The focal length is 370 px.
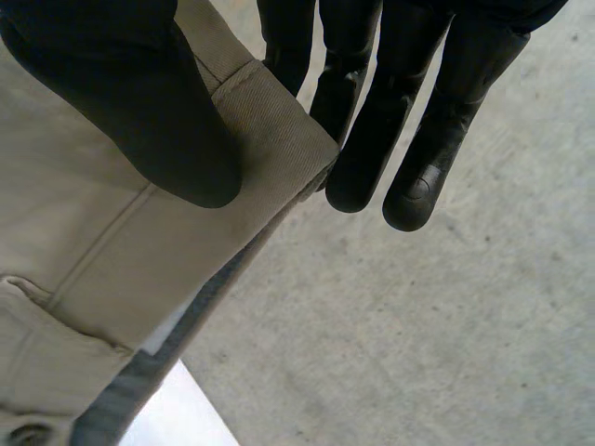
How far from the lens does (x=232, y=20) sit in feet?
2.645

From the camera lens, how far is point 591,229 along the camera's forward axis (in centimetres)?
59.5

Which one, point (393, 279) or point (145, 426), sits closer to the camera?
point (145, 426)

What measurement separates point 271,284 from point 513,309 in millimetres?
425

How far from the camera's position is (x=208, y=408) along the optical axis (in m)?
0.689

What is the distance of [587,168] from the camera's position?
606 millimetres

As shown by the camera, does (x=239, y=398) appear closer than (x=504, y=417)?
No

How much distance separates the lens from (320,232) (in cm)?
70.5

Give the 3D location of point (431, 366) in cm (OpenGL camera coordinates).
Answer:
(23.8, -25.4, -62.9)

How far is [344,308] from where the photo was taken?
0.676m

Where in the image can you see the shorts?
(37, 373)

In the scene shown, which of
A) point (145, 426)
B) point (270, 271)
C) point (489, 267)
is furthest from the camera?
point (270, 271)

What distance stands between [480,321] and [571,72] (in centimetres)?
46.0

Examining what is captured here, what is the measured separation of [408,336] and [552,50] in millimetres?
569

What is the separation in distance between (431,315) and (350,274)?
0.158 meters

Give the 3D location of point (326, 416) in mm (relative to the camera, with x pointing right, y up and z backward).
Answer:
(59, -357, -660)

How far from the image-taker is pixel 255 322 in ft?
2.333

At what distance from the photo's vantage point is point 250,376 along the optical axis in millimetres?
700
